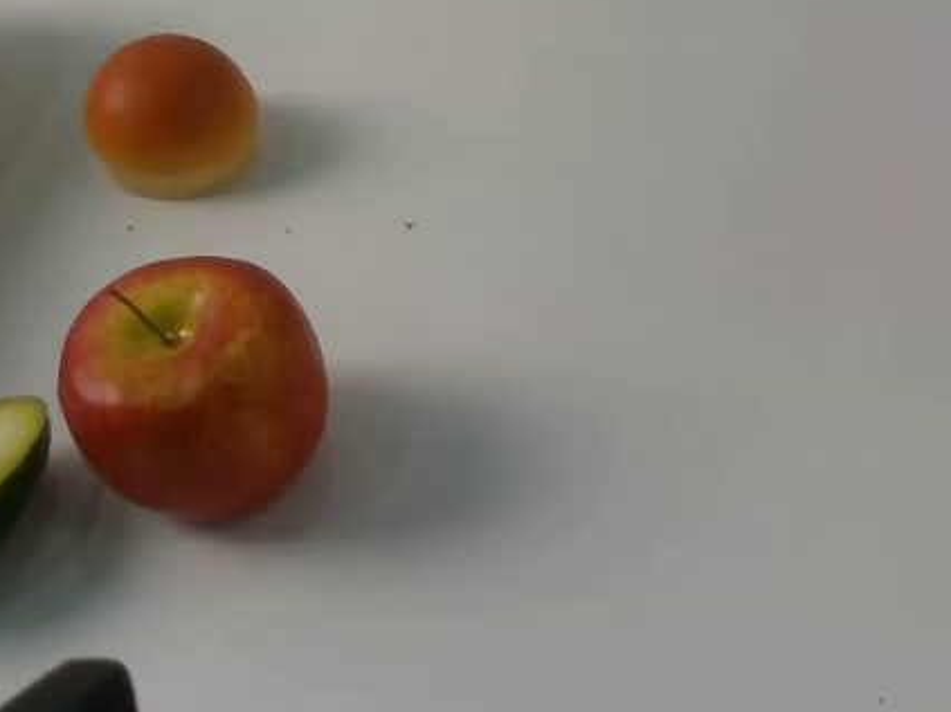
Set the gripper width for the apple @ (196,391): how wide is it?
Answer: 3.0in.
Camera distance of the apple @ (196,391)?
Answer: 15.8in.
